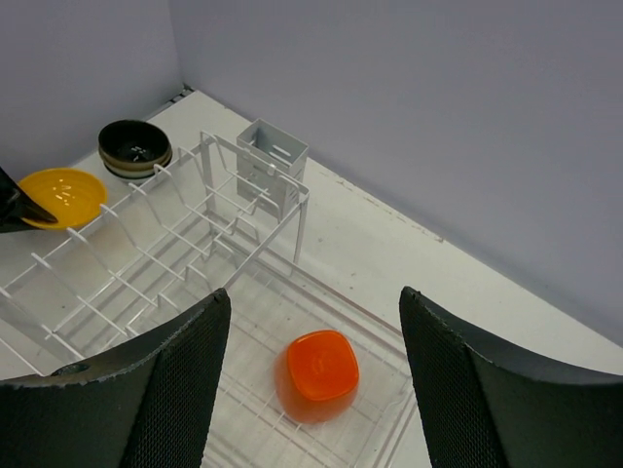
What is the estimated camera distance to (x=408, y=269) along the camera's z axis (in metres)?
0.709

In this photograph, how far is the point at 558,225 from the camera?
0.620 meters

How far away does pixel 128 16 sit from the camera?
0.720 meters

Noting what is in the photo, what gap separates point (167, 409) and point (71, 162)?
0.868m

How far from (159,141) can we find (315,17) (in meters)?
0.352

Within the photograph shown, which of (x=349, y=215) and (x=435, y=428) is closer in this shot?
(x=435, y=428)

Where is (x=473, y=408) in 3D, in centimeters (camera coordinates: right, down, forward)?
(3.2, 3.5, 7.8)

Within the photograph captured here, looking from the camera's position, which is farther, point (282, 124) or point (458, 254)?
point (282, 124)

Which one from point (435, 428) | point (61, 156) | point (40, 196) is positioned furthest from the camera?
point (61, 156)

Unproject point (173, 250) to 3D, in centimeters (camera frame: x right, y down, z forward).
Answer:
(-25.2, 1.7, 66.2)

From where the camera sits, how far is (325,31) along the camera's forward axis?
2.048 ft

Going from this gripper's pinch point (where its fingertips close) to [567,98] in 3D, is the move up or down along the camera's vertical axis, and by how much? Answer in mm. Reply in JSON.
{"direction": "up", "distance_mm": 202}

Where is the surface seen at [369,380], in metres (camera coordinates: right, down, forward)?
(0.077, 0.215, 0.585)

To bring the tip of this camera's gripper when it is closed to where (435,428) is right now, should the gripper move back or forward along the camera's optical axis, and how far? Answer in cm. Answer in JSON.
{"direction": "back", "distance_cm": 4.6}

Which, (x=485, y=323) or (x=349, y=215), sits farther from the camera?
(x=349, y=215)

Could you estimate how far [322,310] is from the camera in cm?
64.0

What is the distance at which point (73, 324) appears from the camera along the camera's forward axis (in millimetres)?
571

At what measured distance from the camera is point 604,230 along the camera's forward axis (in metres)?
0.583

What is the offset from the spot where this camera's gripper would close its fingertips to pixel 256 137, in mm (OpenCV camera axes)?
(-84, -157, 372)

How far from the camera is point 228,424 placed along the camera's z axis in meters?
0.529

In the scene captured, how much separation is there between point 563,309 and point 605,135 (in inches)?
14.10

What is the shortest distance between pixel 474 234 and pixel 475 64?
1.043 ft

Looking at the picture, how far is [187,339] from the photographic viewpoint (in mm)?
97

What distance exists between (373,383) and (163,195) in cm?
50.3

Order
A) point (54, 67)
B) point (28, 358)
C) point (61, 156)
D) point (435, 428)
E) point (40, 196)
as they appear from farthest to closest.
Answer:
point (61, 156)
point (54, 67)
point (40, 196)
point (28, 358)
point (435, 428)

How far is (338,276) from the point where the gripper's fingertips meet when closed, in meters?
0.534

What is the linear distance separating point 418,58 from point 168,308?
0.543 meters
